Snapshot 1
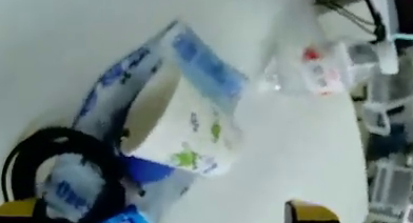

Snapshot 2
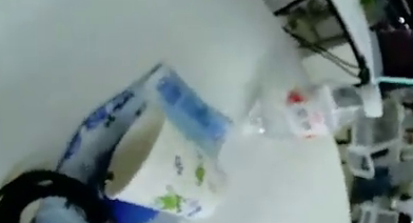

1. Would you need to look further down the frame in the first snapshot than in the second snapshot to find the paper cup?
no
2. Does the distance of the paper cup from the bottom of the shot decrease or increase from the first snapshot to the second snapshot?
decrease
